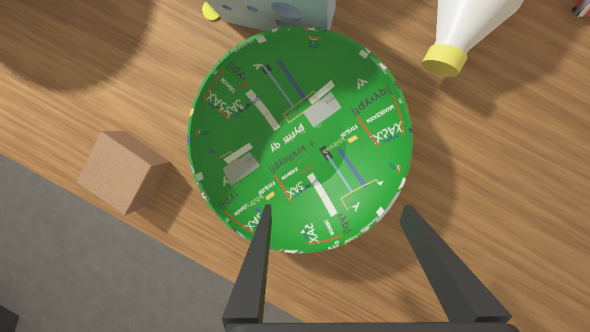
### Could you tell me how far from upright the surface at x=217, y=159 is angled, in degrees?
43

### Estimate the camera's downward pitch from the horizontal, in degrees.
79

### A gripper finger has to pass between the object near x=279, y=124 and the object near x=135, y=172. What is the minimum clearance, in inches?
2.2

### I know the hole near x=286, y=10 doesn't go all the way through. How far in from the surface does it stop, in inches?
0.2

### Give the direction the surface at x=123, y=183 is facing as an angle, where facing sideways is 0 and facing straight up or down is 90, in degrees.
90

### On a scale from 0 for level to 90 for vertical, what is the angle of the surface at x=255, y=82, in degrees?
39

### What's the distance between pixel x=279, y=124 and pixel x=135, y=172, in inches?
6.1

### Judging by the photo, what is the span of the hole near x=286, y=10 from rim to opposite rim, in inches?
1.0

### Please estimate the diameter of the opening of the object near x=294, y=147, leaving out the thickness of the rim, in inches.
7.4

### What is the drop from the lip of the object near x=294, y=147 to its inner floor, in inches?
1.9

